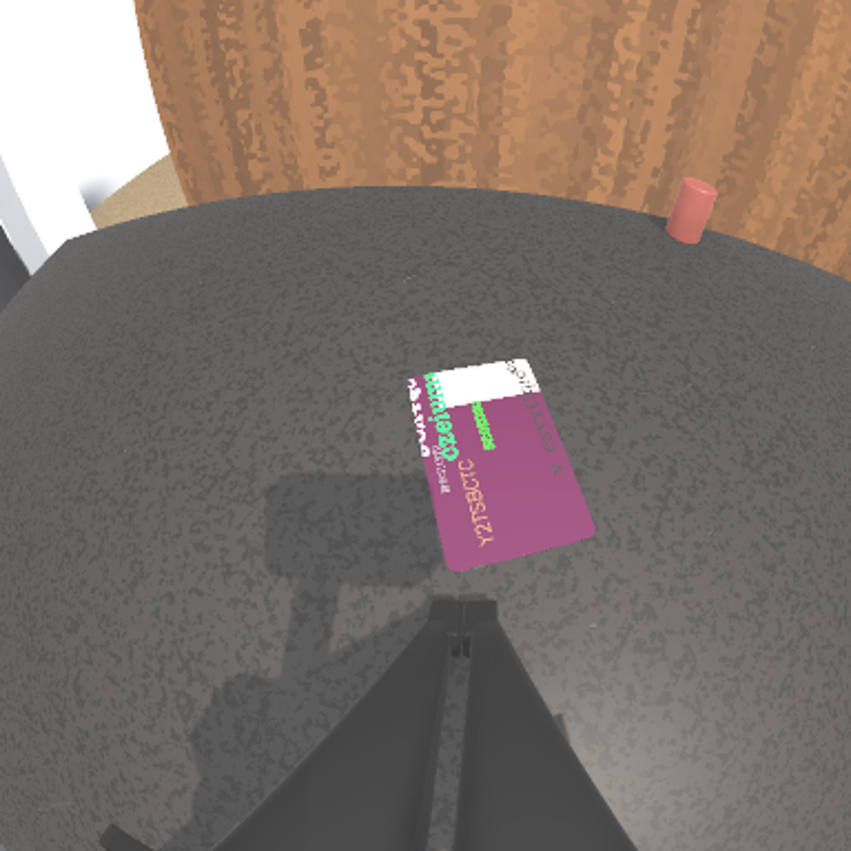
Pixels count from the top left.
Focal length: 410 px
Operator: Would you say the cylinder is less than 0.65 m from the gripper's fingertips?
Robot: Yep.
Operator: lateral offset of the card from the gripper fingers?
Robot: Right: 0.009 m.
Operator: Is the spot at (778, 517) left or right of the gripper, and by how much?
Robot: Right: 0.134 m.
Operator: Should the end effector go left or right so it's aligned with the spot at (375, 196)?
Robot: Left.
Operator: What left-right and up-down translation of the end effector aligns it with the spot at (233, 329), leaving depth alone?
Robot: Left: 0.134 m / up: 0.096 m.
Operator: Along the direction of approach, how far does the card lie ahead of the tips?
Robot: 0.042 m.
